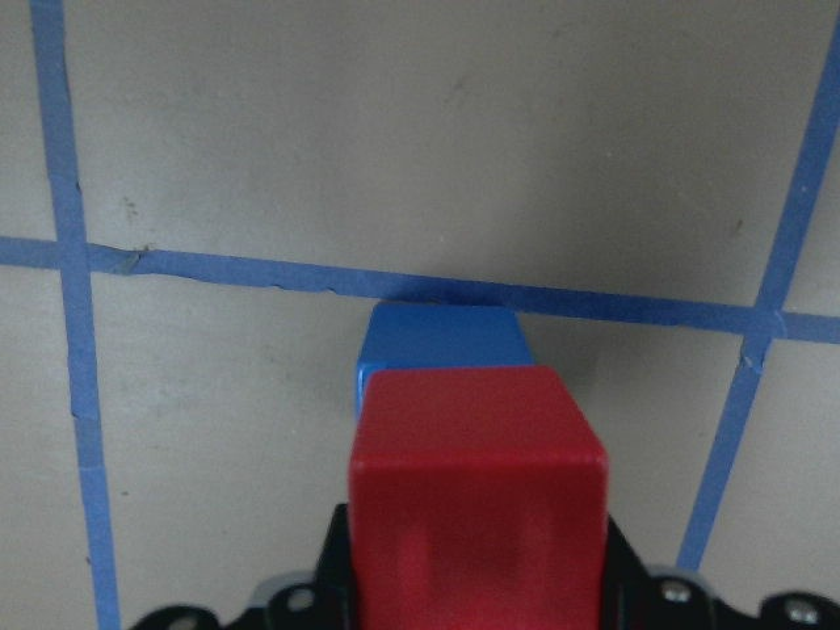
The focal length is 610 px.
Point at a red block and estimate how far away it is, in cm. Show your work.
Position in the image: (479, 462)
Edge pixels: (349, 498), (605, 498)
Apparent span = 605 - 349 = 256 px
Actual span ≈ 5.2 cm
Distance from the camera = focal length · actual span / apparent span = 610 · 5.2 / 256 = 12.4 cm
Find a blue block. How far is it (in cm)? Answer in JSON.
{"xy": [410, 335], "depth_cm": 18.2}
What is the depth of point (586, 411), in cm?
22.3
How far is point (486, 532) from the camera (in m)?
0.124
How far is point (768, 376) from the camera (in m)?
0.217
